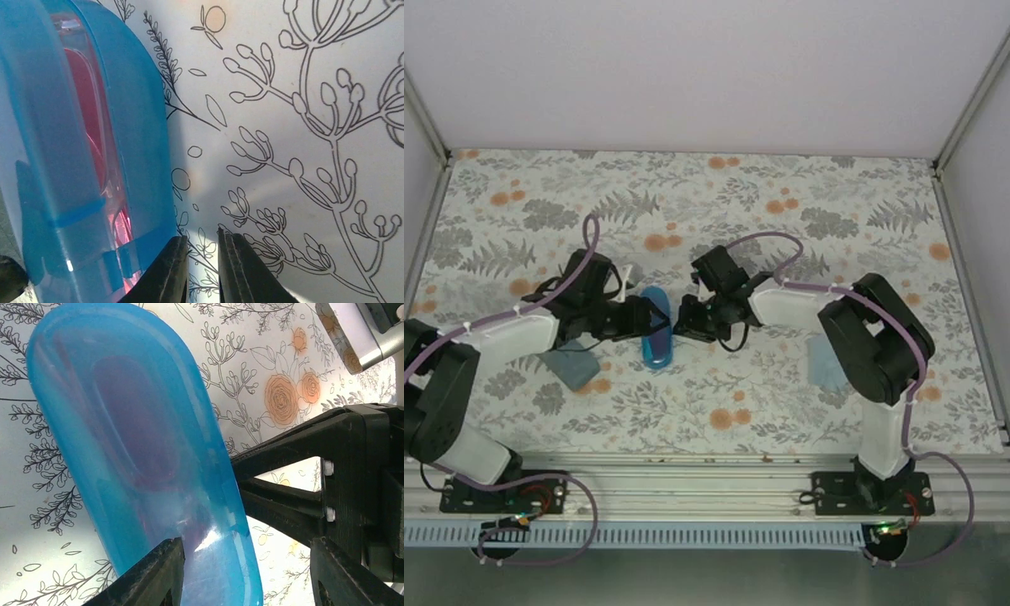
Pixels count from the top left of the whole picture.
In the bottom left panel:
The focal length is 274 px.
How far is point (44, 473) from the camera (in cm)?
10.8
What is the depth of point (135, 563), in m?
0.116
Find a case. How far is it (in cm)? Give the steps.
Location: (181, 492)
Opposite edges: (80, 492), (219, 429)
Apparent span = √((219 - 80)² + (492 - 429)²) = 153 px
Physical span ≈ 6.3 cm
Depth = focal length × physical span / apparent span = 274 × 6.3 / 153 = 11.3 cm
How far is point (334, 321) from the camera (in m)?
0.115
